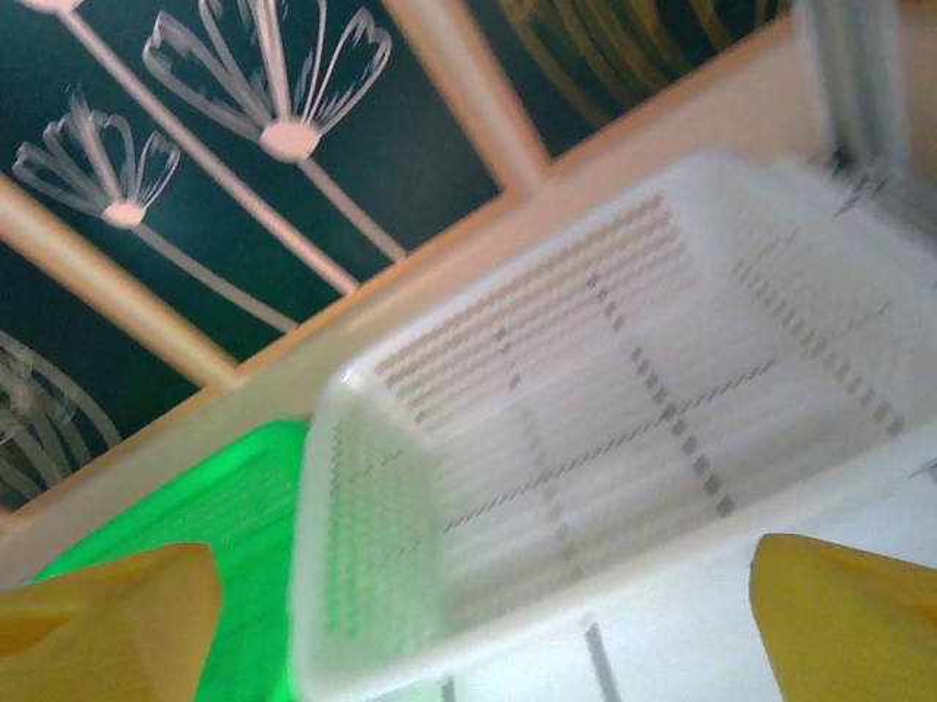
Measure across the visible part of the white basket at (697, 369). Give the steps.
Actual size ≈ 36.2 cm
Edges: (293, 581), (894, 265)
Size in pixels = √((894 − 293)² + (581 − 265)²) = 679 px
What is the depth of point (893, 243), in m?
0.286
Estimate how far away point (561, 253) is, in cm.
42.1
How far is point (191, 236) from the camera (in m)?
0.476
